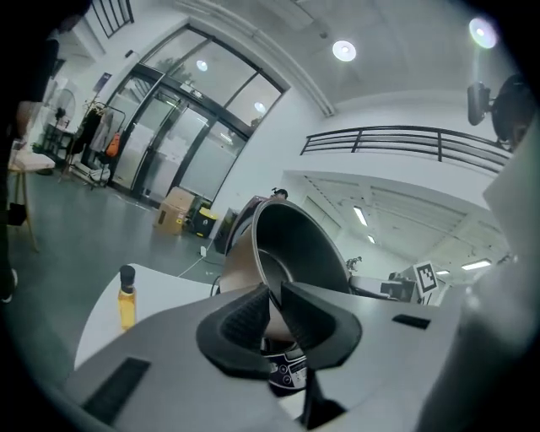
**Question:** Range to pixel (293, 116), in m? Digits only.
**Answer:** 2.95

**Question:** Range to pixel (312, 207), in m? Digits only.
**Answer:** 4.48

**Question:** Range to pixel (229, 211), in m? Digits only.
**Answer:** 2.58

